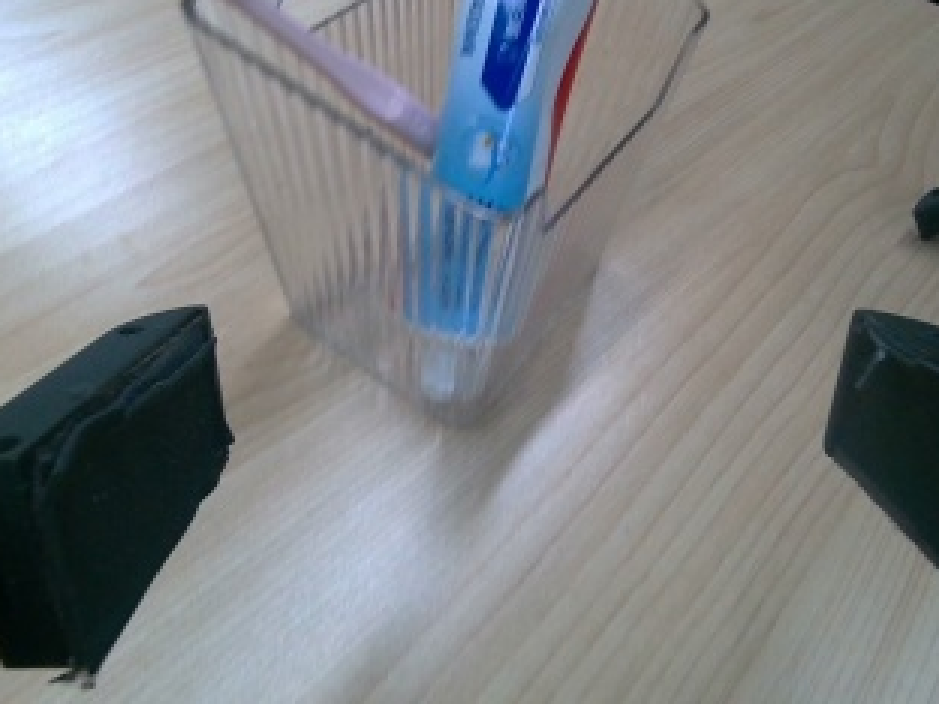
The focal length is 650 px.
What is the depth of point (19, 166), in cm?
26.5
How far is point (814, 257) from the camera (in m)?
0.279
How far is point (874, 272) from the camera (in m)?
0.278
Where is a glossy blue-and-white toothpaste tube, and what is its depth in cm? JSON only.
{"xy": [525, 19], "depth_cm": 16.4}
